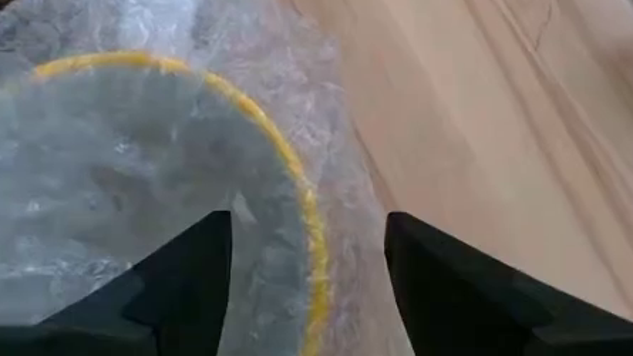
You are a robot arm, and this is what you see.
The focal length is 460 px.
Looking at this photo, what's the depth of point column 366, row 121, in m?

0.200 m

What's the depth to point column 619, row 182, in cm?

18.9 cm

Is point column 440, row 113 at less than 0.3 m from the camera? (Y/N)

Y

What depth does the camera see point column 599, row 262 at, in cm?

18.2 cm

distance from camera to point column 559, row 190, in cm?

18.9 cm

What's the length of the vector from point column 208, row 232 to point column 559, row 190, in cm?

15.3 cm

